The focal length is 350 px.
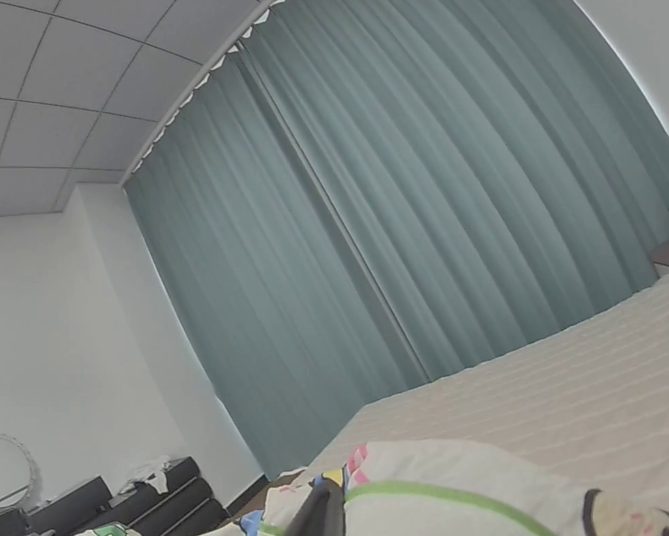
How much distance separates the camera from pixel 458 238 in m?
1.744

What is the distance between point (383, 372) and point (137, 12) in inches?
99.20

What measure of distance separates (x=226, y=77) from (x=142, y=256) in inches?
62.18

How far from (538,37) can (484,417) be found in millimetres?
1740

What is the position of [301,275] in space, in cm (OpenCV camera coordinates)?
(-20.1, 4.3, 217.6)

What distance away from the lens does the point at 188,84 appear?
7.848 ft

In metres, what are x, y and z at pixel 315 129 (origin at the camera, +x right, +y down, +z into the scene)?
(-0.113, -0.815, 2.027)

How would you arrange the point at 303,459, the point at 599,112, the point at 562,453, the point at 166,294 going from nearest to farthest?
1. the point at 562,453
2. the point at 599,112
3. the point at 303,459
4. the point at 166,294

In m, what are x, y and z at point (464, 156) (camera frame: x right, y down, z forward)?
(0.646, -0.562, 1.681)

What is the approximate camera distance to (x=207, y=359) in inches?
105.01

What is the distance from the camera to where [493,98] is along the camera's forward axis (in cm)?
157.3

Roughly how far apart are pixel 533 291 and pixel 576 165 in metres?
0.642

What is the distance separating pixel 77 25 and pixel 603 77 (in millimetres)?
2678

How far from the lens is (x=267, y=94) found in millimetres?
2145

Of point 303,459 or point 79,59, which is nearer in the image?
point 79,59

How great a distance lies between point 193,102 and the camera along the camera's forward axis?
246.4cm

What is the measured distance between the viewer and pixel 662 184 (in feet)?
4.137

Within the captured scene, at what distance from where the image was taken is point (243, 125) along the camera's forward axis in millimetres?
2266

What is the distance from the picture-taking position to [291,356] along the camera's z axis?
90.13 inches

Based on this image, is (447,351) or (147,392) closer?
(447,351)

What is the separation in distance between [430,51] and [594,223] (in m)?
1.186

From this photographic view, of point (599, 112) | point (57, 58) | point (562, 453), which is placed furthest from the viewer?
point (57, 58)

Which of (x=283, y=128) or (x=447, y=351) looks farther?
(x=283, y=128)
